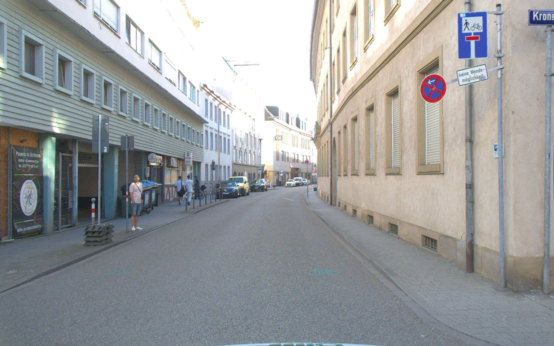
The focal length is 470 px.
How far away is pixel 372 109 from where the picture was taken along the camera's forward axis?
16.4 m

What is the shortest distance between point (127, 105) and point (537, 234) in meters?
18.4

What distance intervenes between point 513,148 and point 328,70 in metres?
24.1

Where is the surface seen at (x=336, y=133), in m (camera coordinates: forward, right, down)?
(26.44, 3.11, -1.97)

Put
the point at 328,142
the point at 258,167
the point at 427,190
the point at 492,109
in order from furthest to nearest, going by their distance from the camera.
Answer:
the point at 258,167 → the point at 328,142 → the point at 427,190 → the point at 492,109

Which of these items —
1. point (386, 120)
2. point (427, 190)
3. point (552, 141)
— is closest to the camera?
point (552, 141)

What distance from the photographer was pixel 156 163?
27004 millimetres

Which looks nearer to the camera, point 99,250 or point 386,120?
point 99,250

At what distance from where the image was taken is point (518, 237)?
652 cm

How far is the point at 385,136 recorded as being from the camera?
13804 mm

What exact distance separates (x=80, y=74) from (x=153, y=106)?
30.9ft

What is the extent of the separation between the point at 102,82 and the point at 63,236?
6746 millimetres

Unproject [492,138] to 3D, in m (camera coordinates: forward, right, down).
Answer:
(7.28, 3.29, -0.47)

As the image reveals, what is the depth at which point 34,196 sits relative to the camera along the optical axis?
13811 mm

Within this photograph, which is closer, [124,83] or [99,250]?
[99,250]

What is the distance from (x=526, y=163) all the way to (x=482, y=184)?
3.66 feet

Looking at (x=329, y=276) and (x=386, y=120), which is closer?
(x=329, y=276)

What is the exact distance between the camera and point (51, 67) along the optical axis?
46.7 feet

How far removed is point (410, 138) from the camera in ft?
37.5

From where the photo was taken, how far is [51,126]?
14138 mm

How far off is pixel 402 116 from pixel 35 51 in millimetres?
10507

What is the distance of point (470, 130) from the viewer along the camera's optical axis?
774cm

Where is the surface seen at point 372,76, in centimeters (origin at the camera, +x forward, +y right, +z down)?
(1522, 299, -293)
